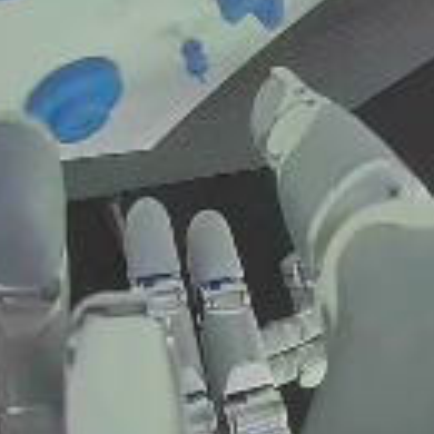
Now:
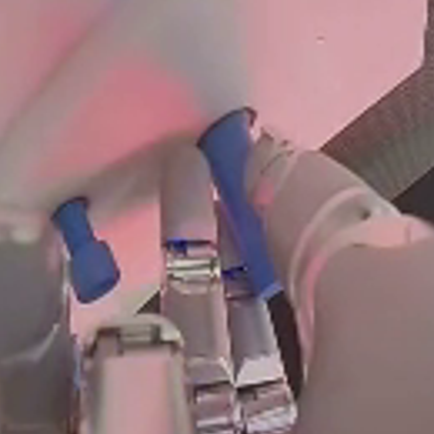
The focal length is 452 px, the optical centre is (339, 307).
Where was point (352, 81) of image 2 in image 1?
out of view
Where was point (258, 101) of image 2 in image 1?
out of view
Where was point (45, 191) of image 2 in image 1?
out of view
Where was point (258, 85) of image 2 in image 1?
out of view
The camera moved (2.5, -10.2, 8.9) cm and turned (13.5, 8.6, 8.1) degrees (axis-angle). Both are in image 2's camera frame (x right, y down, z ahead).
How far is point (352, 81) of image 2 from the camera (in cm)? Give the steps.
Same point in image 1: out of view, so can't triangulate
Depth by eye ≈ 18.3 cm
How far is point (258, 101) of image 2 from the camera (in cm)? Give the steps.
Same point in image 1: out of view, so can't triangulate
Depth by eye ≈ 13.9 cm
